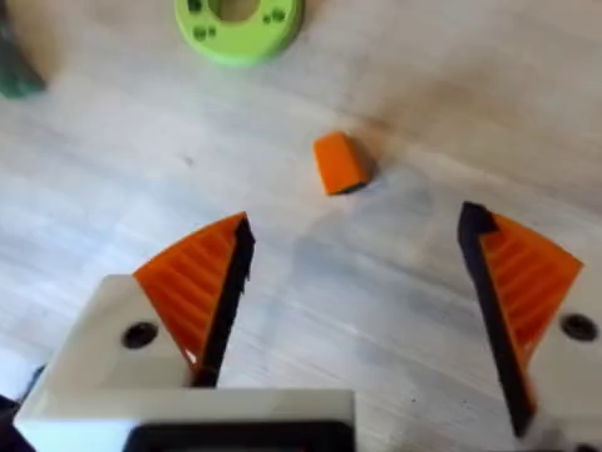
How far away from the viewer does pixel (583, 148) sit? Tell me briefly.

The depth of pixel (583, 148) is 32.3 cm.

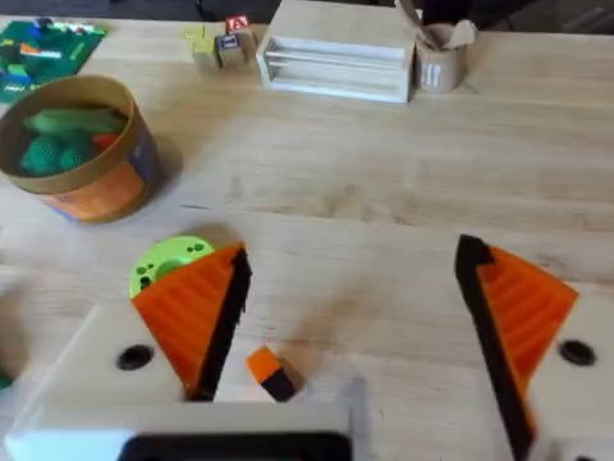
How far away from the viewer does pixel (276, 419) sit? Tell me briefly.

The depth of pixel (276, 419) is 9.4 cm.

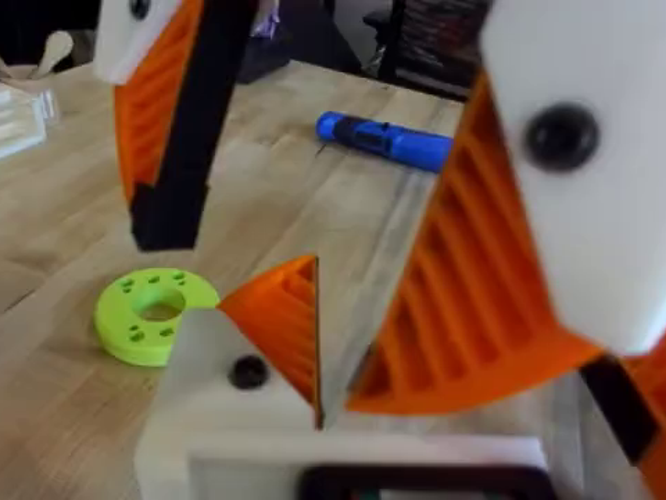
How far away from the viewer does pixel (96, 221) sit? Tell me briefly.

The depth of pixel (96, 221) is 48.2 cm.

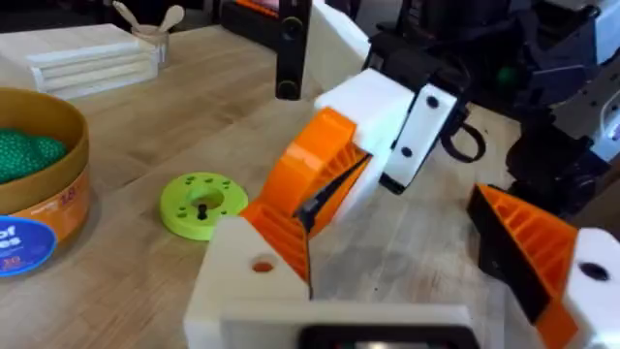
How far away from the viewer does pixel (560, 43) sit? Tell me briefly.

The depth of pixel (560, 43) is 27.5 cm.

